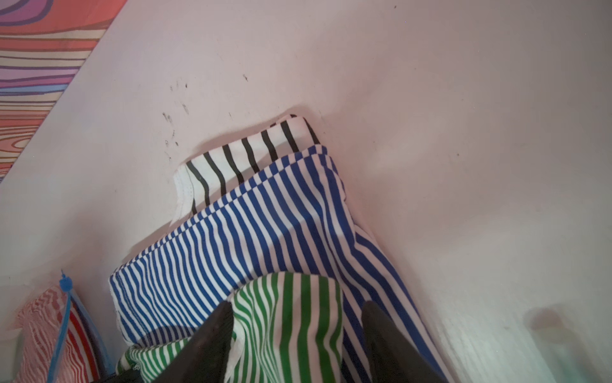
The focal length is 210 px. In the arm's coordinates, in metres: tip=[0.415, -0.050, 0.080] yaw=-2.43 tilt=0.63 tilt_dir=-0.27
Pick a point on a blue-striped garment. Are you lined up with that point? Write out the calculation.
Blue-striped garment: pixel (279, 225)
Where the gripper would land, going straight down: (316, 290)
Error right in the image ≈ -0.034 m
Error up in the image ≈ 0.031 m
Image right, in the arm's axes = (cos(yaw), sin(yaw)) = (cos(-2.43), sin(-2.43)) = (-0.757, -0.653)
Image up, in the arm's axes = (-sin(yaw), cos(yaw)) = (0.653, -0.757)
Move = error right * image right + error up * image up = -0.034 * (-0.757, -0.653) + 0.031 * (0.653, -0.757) = (0.046, -0.001) m
New position = tip + move = (0.415, -0.050) + (0.046, -0.001) = (0.461, -0.051) m
Distance to move = sqrt(0.046^2 + (-0.001)^2) = 0.046 m
Lined up (within 0.02 m)? 0.046 >= 0.02, so no
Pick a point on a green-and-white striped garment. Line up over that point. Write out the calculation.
Green-and-white striped garment: pixel (287, 307)
Where the gripper would land, going straight down: (316, 290)
Error right in the image ≈ -0.014 m
Error up in the image ≈ -0.008 m
Image right, in the arm's axes = (cos(yaw), sin(yaw)) = (cos(-2.43), sin(-2.43)) = (-0.757, -0.653)
Image up, in the arm's axes = (-sin(yaw), cos(yaw)) = (0.653, -0.757)
Move = error right * image right + error up * image up = -0.014 * (-0.757, -0.653) + (-0.008) * (0.653, -0.757) = (0.005, 0.015) m
New position = tip + move = (0.415, -0.050) + (0.005, 0.015) = (0.420, -0.035) m
Distance to move = sqrt(0.005^2 + 0.015^2) = 0.016 m
Lined up already (within 0.02 m)? 0.016 < 0.02, so yes
